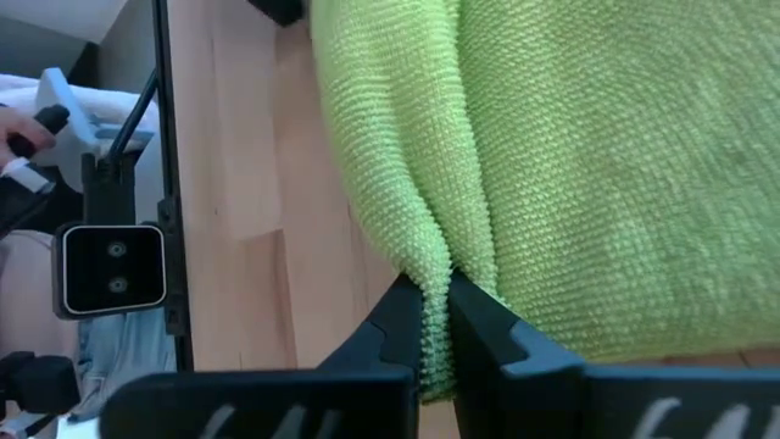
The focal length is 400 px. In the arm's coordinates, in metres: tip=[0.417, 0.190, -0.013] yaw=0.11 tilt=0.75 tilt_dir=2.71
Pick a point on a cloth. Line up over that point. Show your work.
Cloth: at (434, 271)
Going straight down, the gripper lands at: (436, 287)
Gap right in the image ≈ 0.008 m
Gap up in the image ≈ 0.006 m
Image right, in the arm's axes = (cos(yaw), sin(yaw)) = (cos(0.11), sin(0.11)) = (0.994, 0.110)
Image up, in the arm's axes = (-sin(yaw), cos(yaw)) = (-0.110, 0.994)
Move = gap right · image right + gap up · image up = 0.008 · (0.994, 0.110) + 0.006 · (-0.110, 0.994) = (0.007, 0.007) m
Target = tip + move = (0.417, 0.190) + (0.007, 0.007) = (0.424, 0.197) m
Length of the move = √(0.007² + 0.007²) = 0.010 m
Already lined up (within 0.02 m)? 0.010 < 0.02, so yes
